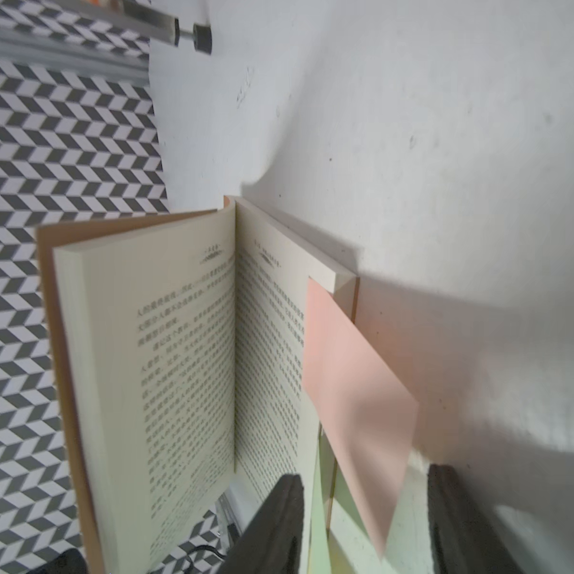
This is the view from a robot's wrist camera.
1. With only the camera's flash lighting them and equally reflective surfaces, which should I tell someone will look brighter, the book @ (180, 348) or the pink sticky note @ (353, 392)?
the pink sticky note
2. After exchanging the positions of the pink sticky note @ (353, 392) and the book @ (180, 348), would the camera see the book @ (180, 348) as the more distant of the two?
no
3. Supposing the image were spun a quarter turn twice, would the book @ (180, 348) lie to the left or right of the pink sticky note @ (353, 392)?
right
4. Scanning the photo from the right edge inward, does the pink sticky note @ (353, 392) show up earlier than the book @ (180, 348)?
yes
